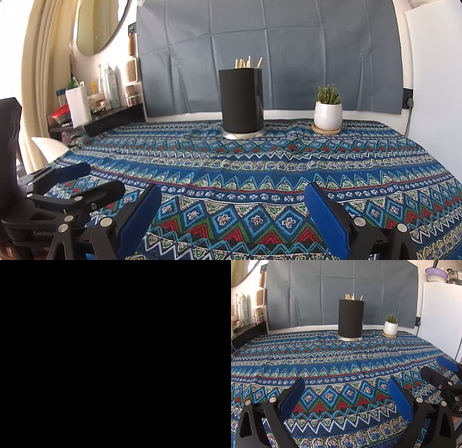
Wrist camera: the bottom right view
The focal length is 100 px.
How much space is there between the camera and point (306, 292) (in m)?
0.494

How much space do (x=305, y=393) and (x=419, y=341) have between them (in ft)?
1.973

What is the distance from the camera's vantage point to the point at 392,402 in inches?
6.17

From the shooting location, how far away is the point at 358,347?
358 mm

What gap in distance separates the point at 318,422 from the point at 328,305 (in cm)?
59.5

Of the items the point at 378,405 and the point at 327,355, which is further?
the point at 327,355

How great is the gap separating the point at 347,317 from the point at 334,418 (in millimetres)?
341

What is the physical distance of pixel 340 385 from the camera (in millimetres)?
195

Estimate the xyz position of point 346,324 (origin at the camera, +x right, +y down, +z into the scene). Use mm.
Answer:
(2, -114, 390)

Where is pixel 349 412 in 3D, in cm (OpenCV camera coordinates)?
(0.4, 9.2, 14.2)

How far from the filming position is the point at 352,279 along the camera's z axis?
0.510 metres

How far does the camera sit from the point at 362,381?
0.207 meters

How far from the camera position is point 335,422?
0.123m

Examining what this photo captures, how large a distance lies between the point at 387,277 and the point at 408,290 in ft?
0.715

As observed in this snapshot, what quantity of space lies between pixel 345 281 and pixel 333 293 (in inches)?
4.27

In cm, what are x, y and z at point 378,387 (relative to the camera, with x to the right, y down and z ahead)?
(6.5, 6.9, 19.2)

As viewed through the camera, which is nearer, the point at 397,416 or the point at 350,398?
the point at 397,416

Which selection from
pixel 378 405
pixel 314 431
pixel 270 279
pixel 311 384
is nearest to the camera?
pixel 314 431

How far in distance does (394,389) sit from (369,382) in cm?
11.5

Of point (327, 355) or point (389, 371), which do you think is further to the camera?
point (327, 355)

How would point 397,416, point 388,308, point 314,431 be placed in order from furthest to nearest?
point 388,308 → point 397,416 → point 314,431

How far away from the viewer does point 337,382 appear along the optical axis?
203 mm

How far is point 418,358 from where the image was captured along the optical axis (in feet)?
1.002
